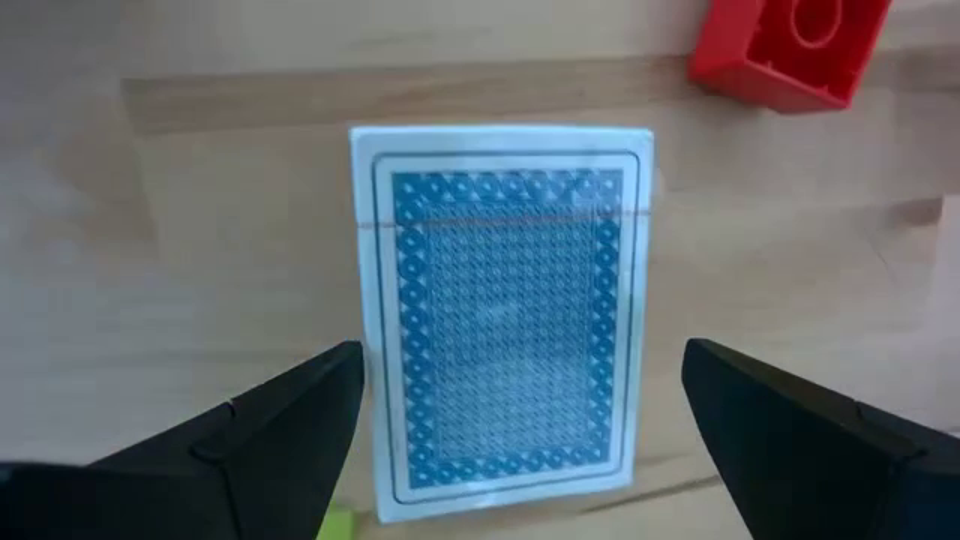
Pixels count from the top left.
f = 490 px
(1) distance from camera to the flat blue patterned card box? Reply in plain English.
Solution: Along the camera's viewing axis, the flat blue patterned card box is 0.110 m out.
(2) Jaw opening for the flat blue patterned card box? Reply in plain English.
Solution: The breadth of the flat blue patterned card box is about 0.066 m.
